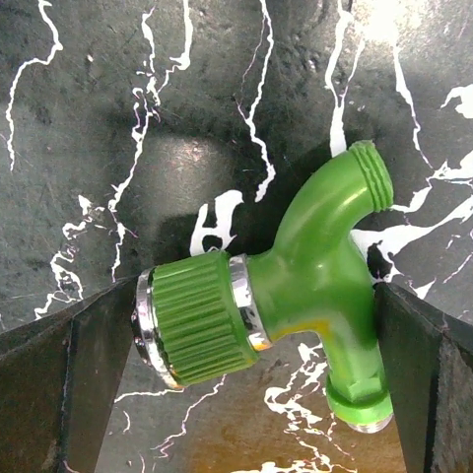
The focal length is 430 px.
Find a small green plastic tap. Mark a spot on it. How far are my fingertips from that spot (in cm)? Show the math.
Where the fingertips would meet: at (253, 291), depth ≈ 14.9 cm
Small green plastic tap: at (224, 303), depth ≈ 12.4 cm
Ahead = object depth - fingertip depth = 12.4 - 14.9 = -2.5 cm
Right of the fingertips ≈ -0.7 cm
Down from the fingertips ≈ 0.0 cm
Straight-line distance = √(ahead² + right² + down²) = √((-2.5)² + (-0.7)² + 0.0²) = 2.6 cm
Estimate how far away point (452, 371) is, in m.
0.085
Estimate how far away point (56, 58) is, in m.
0.112
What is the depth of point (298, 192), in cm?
12.6
